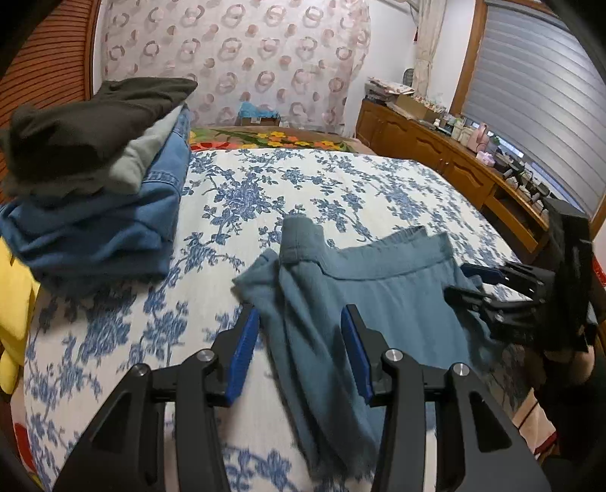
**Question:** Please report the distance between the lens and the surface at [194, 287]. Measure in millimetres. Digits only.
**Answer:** 162

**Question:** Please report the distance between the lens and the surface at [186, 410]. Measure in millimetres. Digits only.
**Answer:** 48

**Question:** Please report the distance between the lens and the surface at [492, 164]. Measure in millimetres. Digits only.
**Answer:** 1016

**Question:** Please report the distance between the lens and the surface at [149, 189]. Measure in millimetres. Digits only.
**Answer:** 134

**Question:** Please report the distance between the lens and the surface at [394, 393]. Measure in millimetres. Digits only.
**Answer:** 57

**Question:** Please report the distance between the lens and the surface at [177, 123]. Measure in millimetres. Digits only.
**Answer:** 193

